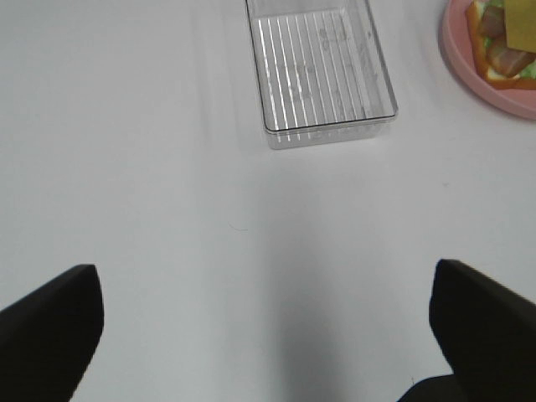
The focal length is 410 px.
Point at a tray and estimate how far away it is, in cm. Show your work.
Location: (322, 70)
Edges: (256, 69), (380, 50)
Span in the image = sqrt((380 - 256)^2 + (69 - 50)^2) = 125 px
True span: about 13.8 cm
Distance from the camera = focal length * true span / span in the image = 410 * 13.8 / 125 = 45.3 cm
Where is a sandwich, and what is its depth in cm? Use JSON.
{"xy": [505, 43], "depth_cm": 45.0}
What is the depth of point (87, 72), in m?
0.473
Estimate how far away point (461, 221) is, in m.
0.415
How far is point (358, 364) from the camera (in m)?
0.366
